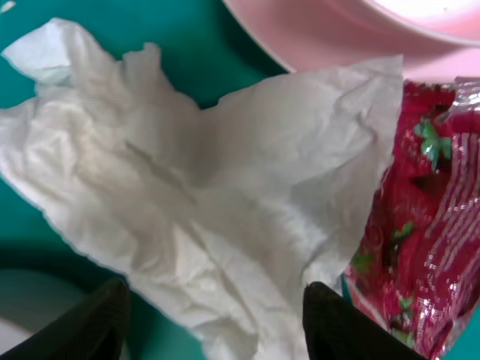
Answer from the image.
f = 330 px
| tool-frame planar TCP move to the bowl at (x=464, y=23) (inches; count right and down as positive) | +3.3, -2.8 |
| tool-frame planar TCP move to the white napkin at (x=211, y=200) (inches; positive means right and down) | -0.1, -0.7 |
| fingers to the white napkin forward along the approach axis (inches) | 1.0 |
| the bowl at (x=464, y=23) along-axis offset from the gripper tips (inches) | 2.0 |
